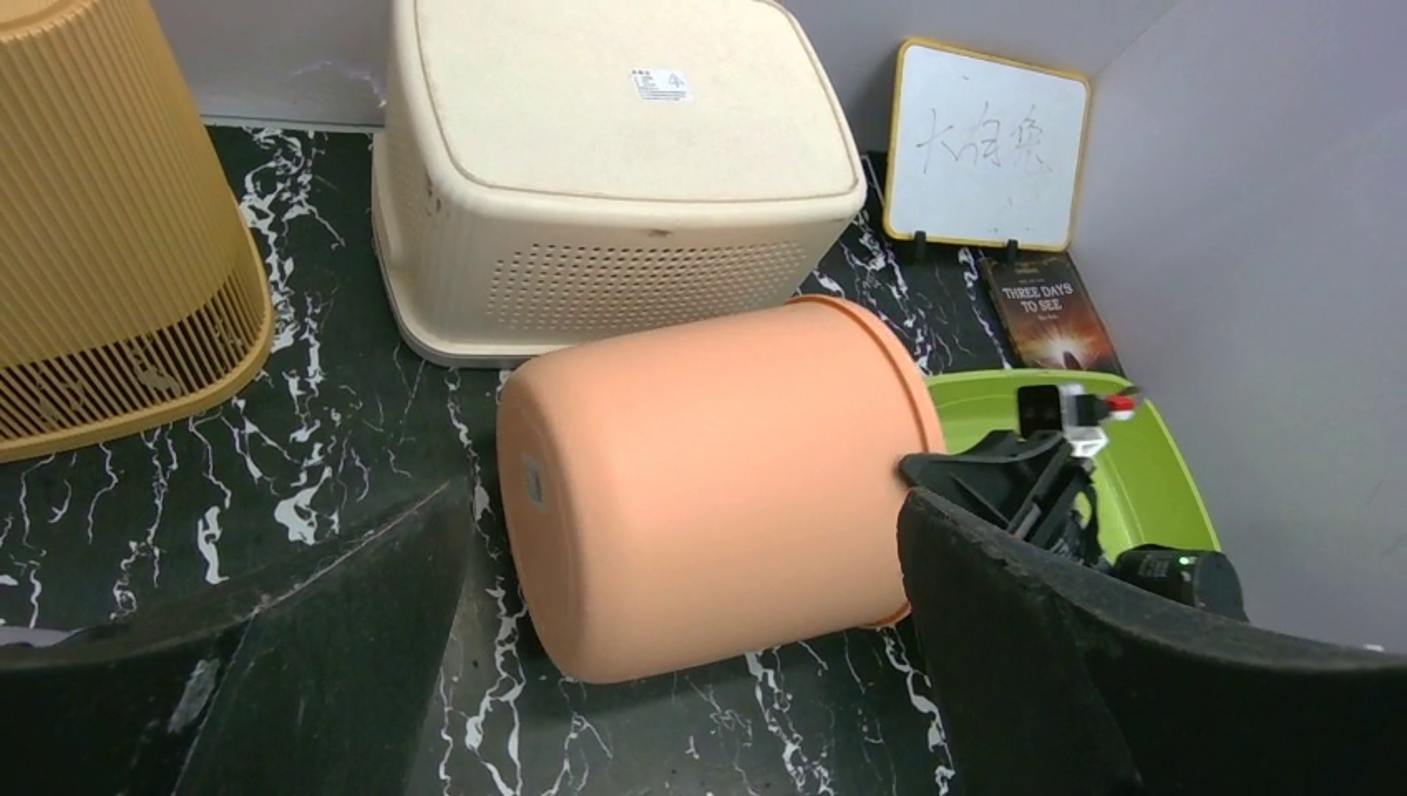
For the bucket at (705, 438), the width is 29.0 cm.
The range from the camera to the white sticker at (661, 87) is 52.5 cm.
From the viewpoint of this photo, the tray at (1150, 501) is 76.5 cm away.
Going straight from the white sticker at (661, 87) to the tray at (1150, 501) covers 66.3 cm.
